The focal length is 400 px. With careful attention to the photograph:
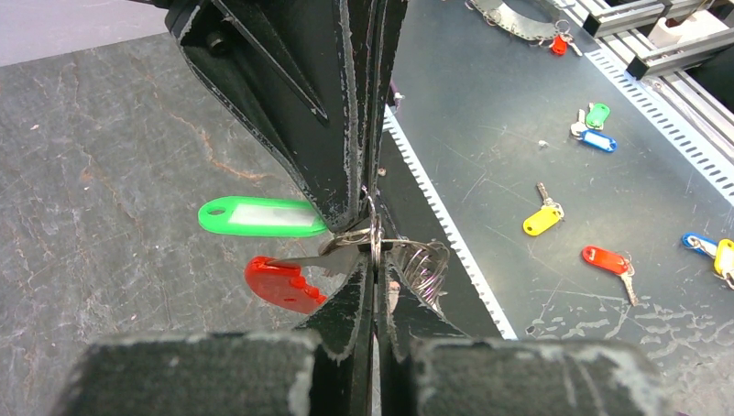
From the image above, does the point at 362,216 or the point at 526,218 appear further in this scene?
the point at 526,218

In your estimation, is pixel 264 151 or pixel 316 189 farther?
pixel 264 151

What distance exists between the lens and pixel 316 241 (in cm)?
44.9

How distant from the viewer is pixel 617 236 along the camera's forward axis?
17.63 inches

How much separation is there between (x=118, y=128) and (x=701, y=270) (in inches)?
29.13

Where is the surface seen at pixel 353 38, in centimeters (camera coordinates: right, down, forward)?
(-0.4, -4.6, 10.7)

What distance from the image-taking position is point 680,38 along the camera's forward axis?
2.055 feet

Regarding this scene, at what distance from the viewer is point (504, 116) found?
547 mm

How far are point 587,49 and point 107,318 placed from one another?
29.46 inches

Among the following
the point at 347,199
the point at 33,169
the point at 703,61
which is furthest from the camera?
the point at 703,61

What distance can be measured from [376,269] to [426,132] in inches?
16.84

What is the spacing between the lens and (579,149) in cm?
51.4

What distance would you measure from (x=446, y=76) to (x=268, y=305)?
41.0cm

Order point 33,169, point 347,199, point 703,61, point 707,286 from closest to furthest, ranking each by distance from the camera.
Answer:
point 347,199, point 707,286, point 33,169, point 703,61

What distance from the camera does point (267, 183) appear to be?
19.41 inches

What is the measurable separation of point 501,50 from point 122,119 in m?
0.566

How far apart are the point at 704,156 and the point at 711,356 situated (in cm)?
27.5

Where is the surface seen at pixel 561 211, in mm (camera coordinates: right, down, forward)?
(231, 4, 461)

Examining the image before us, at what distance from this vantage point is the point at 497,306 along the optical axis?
40.8 cm

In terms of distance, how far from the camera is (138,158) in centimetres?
51.7

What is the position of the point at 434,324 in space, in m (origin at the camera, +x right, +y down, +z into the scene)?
(0.014, 0.025, 0.083)

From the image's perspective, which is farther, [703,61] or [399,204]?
[703,61]

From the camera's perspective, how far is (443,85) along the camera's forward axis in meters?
0.578
